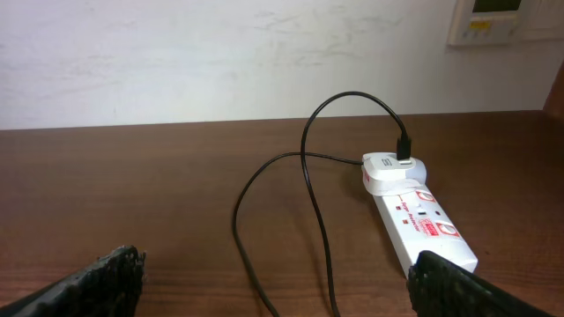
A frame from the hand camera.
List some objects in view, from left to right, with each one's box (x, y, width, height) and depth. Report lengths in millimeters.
black USB cable: [232, 92, 179, 225]; 338 mm
white power strip: [362, 152, 116, 124]; 303 mm
white wall thermostat: [448, 0, 85, 46]; 518 mm

